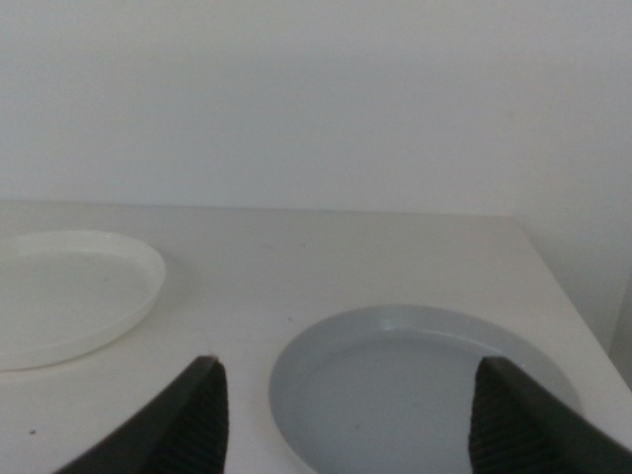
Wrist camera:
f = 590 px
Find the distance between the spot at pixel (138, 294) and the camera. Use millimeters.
approx. 483 mm
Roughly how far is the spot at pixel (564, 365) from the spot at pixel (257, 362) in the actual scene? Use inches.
approx. 8.2 in
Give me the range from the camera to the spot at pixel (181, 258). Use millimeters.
approx. 541 mm
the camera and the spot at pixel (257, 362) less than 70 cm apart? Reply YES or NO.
YES
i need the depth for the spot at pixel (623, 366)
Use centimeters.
approx. 67.1 cm
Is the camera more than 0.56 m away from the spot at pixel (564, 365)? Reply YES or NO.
NO
